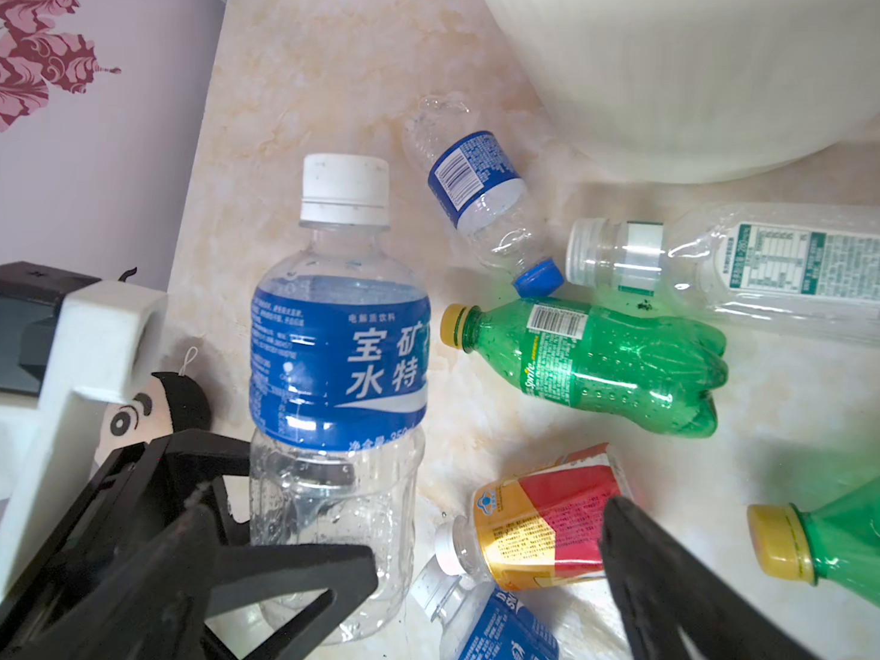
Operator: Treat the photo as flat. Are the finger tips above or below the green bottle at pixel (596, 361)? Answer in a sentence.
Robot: In the photo, the finger tips are below the green bottle at pixel (596, 361).
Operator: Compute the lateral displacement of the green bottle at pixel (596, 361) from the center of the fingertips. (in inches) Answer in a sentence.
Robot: The TCP must translate sideways to align with the green bottle at pixel (596, 361), by 4.2in right.
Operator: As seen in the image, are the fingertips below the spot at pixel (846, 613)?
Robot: No.
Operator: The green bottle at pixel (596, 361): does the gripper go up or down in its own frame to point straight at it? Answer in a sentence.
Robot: For pointing at the green bottle at pixel (596, 361), the required vertical shift in the gripper frame is down.
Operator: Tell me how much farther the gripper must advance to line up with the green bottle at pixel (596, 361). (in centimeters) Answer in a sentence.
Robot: The approach-axis offset between the TCP and the green bottle at pixel (596, 361) is 11.9cm.
